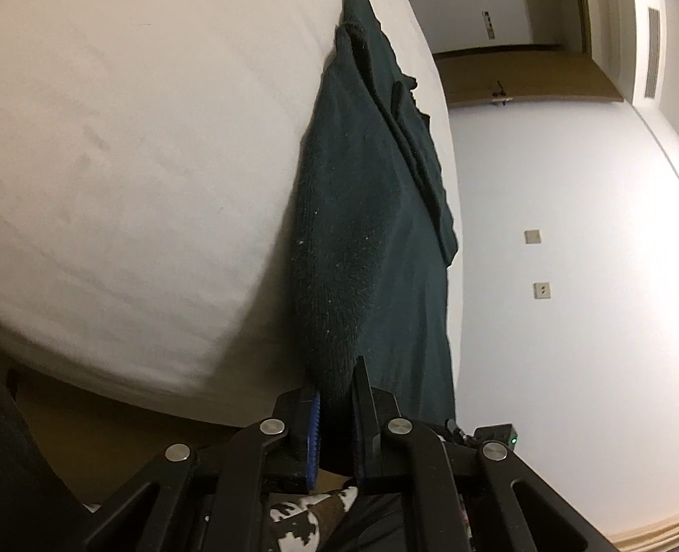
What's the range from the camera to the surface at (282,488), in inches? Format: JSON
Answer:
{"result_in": 2.4}
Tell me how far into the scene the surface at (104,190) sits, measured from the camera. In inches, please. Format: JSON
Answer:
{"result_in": 3.4}
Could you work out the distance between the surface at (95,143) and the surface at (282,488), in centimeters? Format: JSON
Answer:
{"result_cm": 12.8}
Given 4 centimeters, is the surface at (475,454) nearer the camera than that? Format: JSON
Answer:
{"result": false}
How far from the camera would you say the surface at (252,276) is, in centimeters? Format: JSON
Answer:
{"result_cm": 15.7}
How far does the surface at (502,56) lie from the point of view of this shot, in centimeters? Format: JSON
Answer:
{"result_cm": 224.7}
